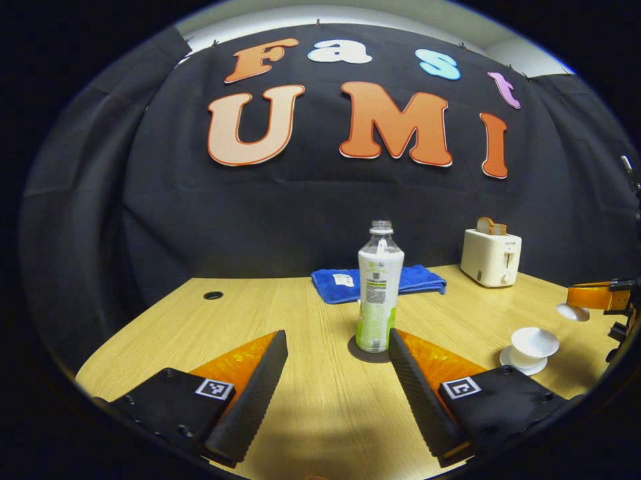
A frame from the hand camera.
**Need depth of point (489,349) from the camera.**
about 218 mm

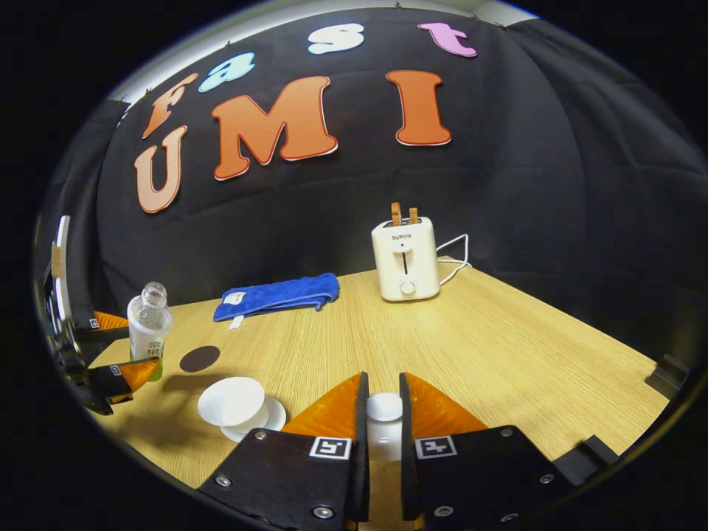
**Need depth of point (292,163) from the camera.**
about 589 mm

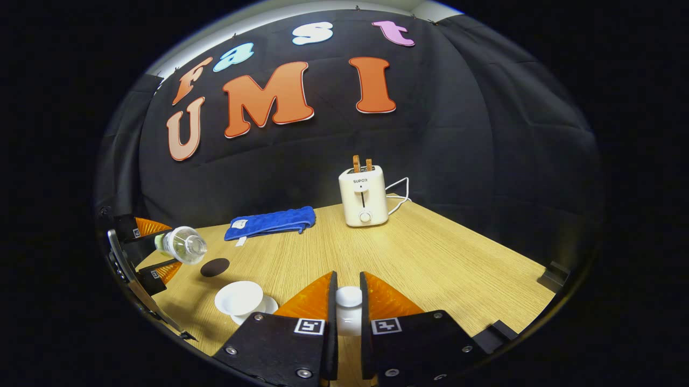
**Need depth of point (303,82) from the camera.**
about 513 mm

